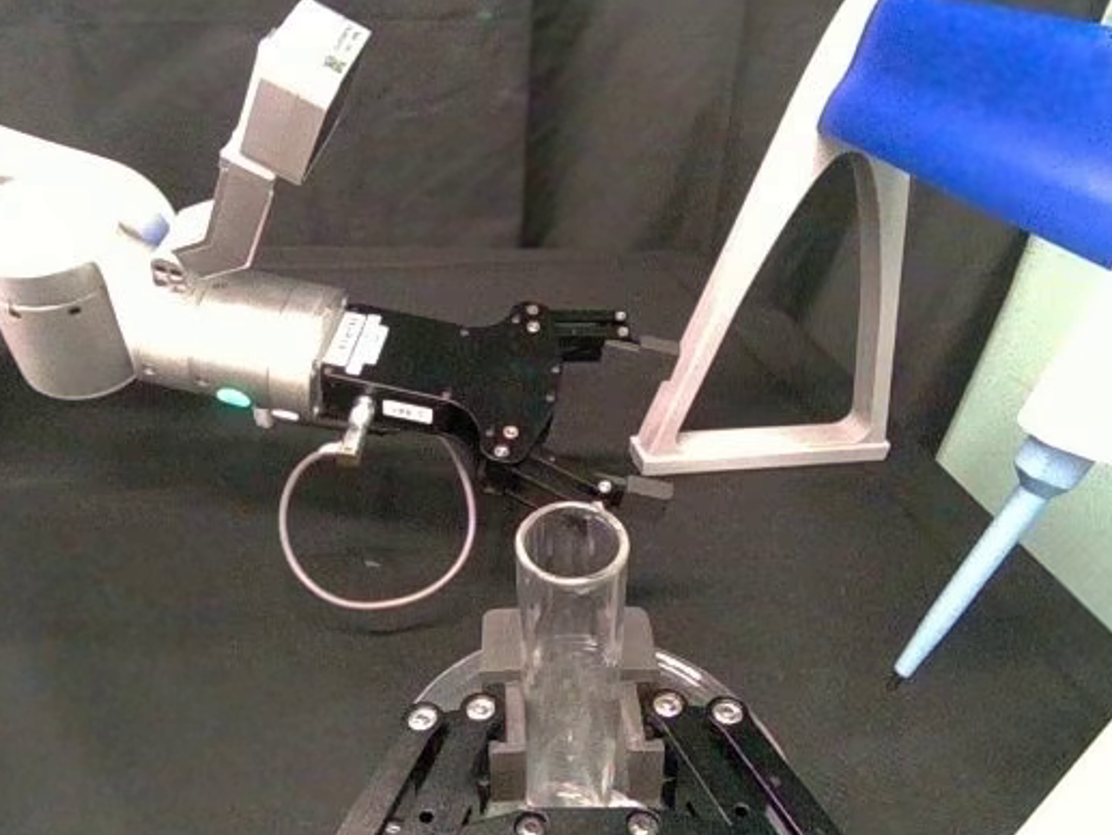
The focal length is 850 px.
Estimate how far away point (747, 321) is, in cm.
70.6
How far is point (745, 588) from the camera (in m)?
0.432
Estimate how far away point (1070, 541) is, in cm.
79.5
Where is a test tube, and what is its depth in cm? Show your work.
Location: (573, 545)
Edges: (523, 654), (620, 654)
Size in the image = 620 - 523 = 97 px
Real size ≈ 1.5 cm
Depth = focal length · real size / size in the image = 850 · 1.5 / 97 = 13.1 cm
